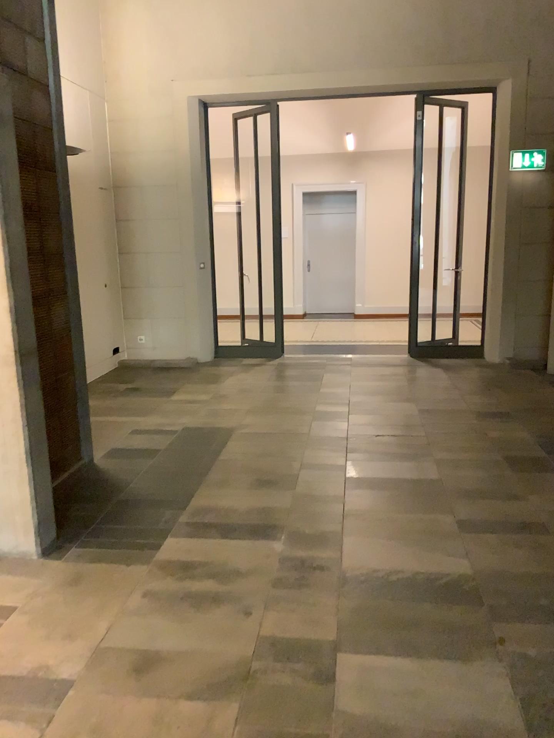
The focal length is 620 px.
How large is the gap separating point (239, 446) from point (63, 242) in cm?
186

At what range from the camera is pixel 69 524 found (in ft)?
11.0

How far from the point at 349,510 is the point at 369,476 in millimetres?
529

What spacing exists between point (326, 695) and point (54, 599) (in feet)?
4.16

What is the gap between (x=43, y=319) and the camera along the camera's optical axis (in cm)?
381

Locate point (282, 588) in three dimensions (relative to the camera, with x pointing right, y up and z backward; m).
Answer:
(0.03, -0.99, -2.69)

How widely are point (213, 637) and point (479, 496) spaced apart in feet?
6.20

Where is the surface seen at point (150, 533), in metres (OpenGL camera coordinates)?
(-0.66, -0.91, -3.23)

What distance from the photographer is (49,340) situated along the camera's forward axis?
3854 millimetres

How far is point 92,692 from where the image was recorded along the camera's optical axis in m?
2.11

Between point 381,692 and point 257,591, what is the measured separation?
0.76m

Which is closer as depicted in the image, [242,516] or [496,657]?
[496,657]

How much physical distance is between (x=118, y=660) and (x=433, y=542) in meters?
1.58

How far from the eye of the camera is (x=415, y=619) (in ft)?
8.02

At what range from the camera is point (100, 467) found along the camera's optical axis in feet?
13.7

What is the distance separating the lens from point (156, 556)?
2.99 metres

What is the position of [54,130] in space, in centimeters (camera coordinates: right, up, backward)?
(-136, 143, -379)

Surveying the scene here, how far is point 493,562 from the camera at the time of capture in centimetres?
286

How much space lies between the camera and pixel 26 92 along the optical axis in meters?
3.57
